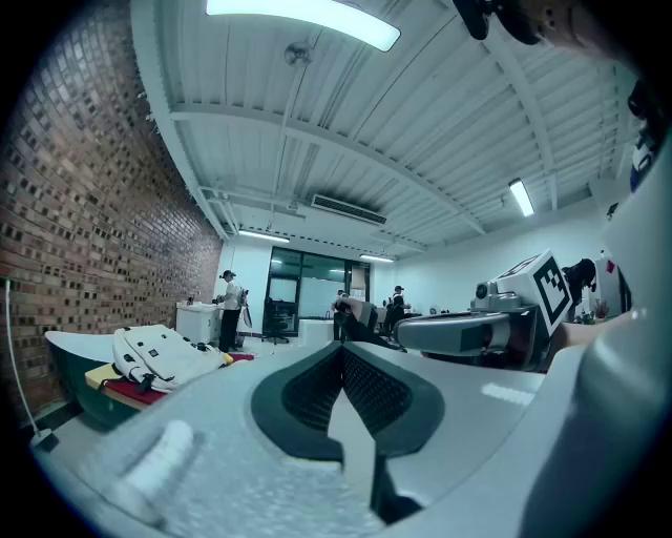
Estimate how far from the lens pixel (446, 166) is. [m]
1.71 m

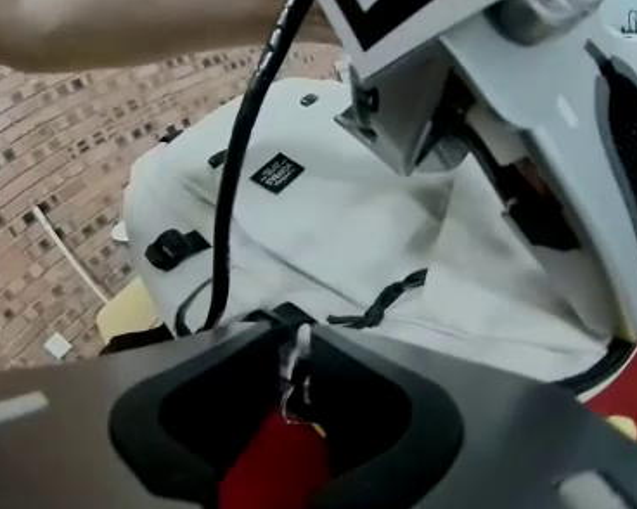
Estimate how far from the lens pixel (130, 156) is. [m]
0.90 m

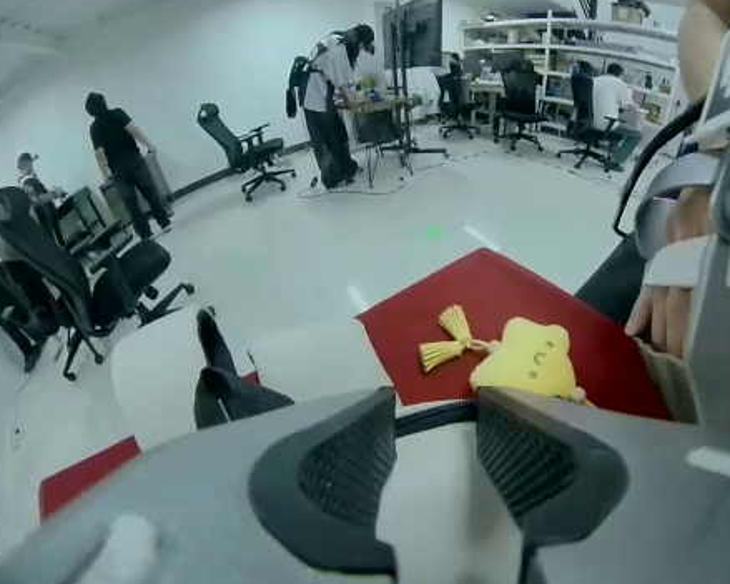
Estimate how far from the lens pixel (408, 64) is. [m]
1.91 m

